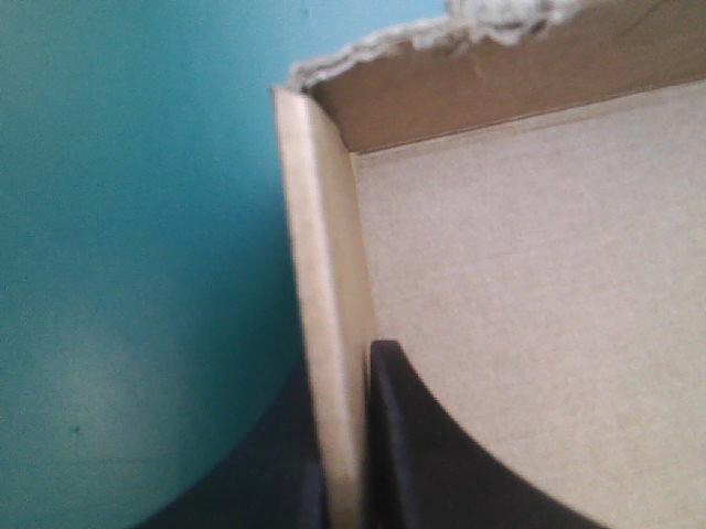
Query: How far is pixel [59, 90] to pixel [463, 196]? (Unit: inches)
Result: About 4.9in
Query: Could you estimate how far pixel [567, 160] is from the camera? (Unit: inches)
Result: About 6.0in
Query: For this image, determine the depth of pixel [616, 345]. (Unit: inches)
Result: About 6.1in
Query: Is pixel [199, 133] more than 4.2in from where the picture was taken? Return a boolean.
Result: True
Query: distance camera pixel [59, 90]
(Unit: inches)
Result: About 6.5in
